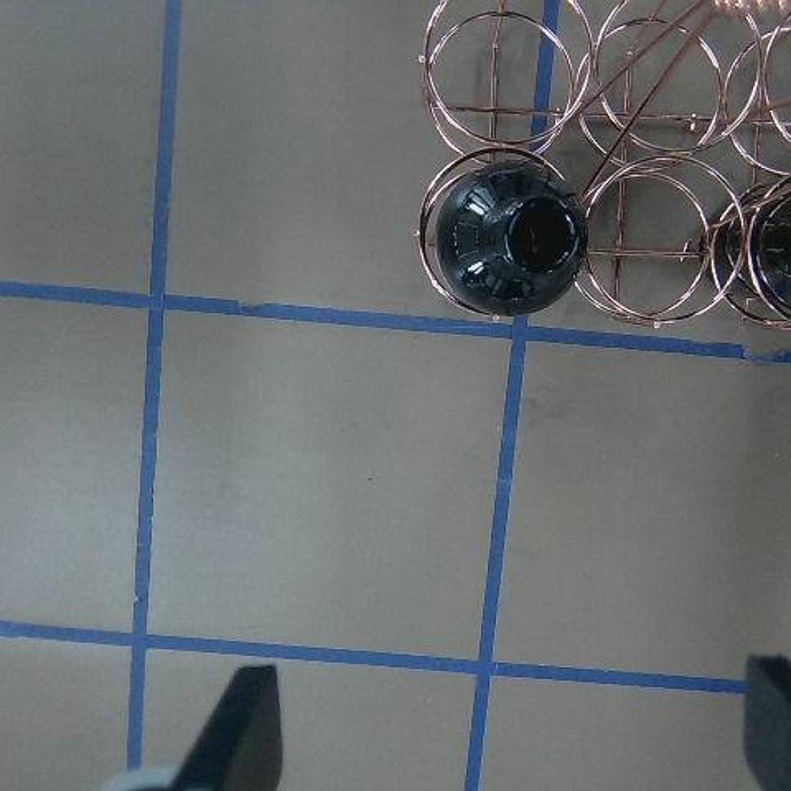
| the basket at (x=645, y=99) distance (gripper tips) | 43.6 cm |
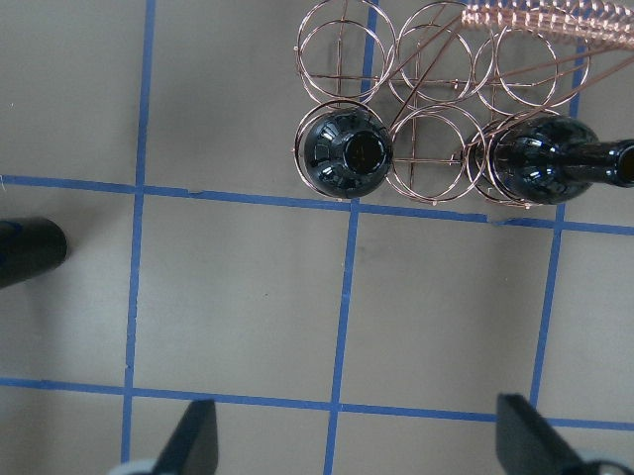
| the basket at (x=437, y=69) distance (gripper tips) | 44.2 cm |
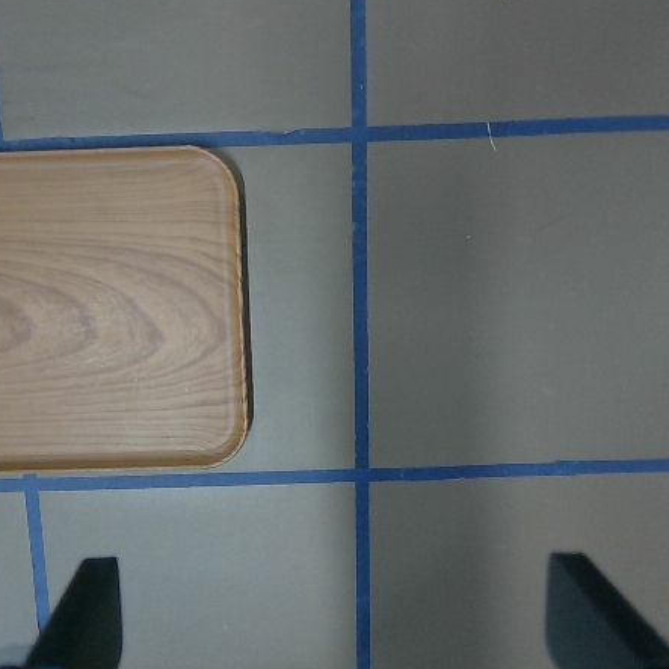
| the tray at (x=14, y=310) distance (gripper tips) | 38.6 cm |
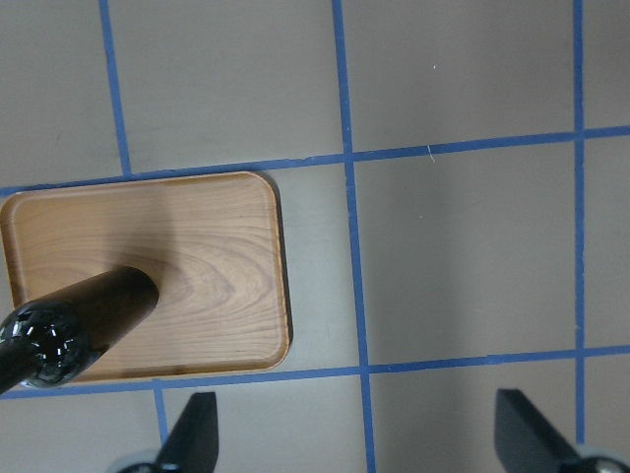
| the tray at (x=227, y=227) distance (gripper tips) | 36.6 cm |
